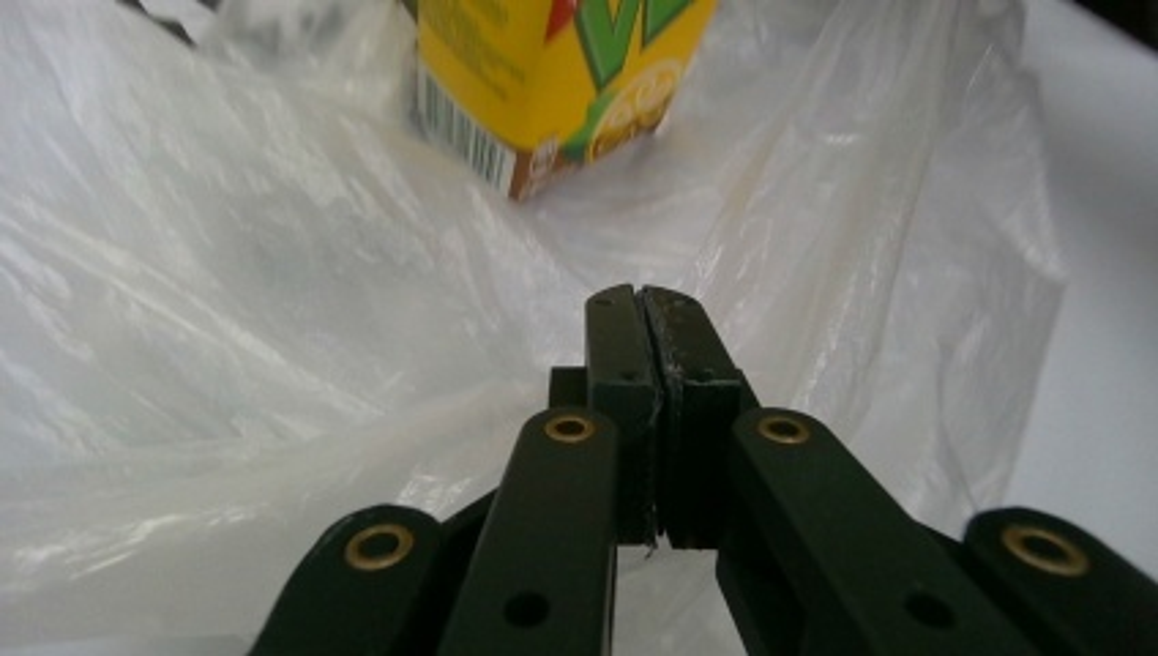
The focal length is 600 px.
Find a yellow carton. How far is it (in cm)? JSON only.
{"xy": [547, 69], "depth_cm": 12.3}
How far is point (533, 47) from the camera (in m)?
0.12
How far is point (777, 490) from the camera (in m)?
0.06
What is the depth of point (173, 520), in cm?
11.3
